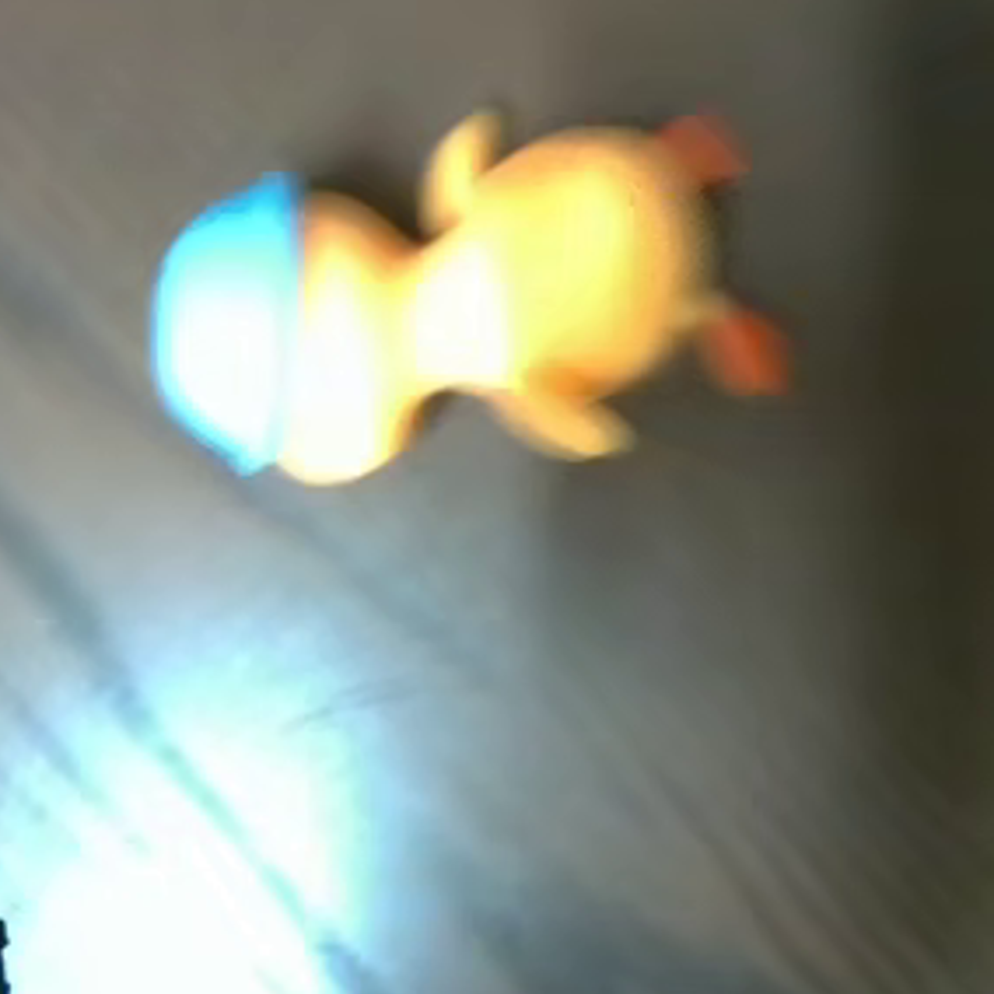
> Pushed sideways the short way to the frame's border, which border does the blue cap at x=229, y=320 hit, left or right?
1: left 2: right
1
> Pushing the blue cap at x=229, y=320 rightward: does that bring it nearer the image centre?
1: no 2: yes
2
